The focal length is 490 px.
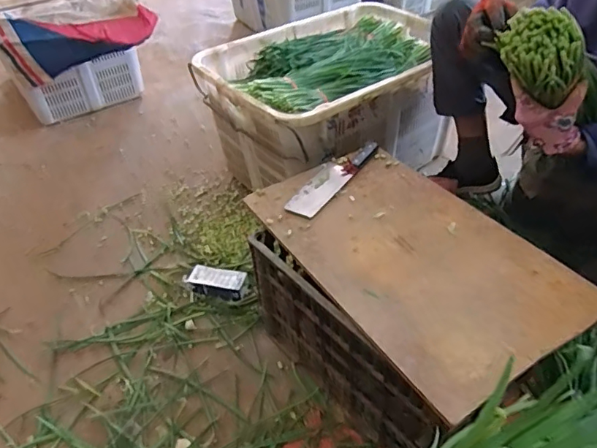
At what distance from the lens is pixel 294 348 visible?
1028mm

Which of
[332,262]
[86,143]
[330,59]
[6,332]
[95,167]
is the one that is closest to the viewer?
[332,262]

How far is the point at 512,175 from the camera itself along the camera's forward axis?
1.366 metres

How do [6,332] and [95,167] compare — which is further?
[95,167]

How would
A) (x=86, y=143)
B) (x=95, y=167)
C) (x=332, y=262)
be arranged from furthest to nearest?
(x=86, y=143) → (x=95, y=167) → (x=332, y=262)

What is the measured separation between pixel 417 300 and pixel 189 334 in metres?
0.558

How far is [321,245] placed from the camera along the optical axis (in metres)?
0.853

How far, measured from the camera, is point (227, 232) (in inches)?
52.26

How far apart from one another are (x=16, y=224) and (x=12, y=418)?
71.8 centimetres

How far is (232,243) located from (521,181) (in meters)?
0.743

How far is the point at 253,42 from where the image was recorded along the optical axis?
141.2cm

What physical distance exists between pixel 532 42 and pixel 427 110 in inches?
23.96

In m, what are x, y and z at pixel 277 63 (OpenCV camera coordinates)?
(-0.058, -0.450, 1.378)

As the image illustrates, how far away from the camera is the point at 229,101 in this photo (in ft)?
4.001

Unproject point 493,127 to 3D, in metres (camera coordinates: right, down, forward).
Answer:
(0.560, -0.276, 1.382)

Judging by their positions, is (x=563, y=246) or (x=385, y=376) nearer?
(x=385, y=376)

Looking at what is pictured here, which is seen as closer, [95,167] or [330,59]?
[330,59]

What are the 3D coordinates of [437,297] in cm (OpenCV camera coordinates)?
(21.4, 11.3, 73.9)

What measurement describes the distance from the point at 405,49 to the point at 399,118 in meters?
0.286

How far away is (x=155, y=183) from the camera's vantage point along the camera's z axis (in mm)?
1494

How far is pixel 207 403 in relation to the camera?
95.3 cm

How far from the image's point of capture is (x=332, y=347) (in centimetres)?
85.4

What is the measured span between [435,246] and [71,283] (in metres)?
0.906
